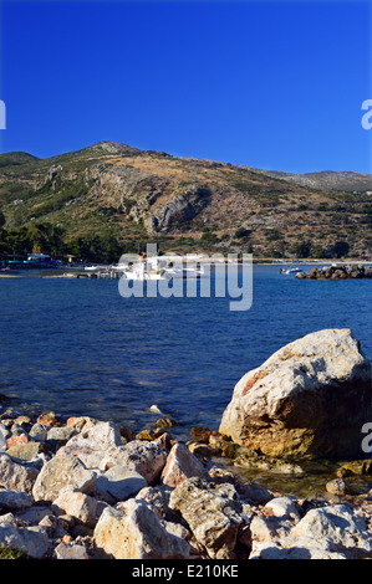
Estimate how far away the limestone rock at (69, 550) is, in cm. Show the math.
Edges: (54, 550), (87, 550)
True size ≈ 34.7 cm
Size in the image = 87 - 54 = 33 px
Focal length ≈ 540 px
Distance = focal length · true size / size in the image = 540 · 34.7 / 33 = 567.8 cm
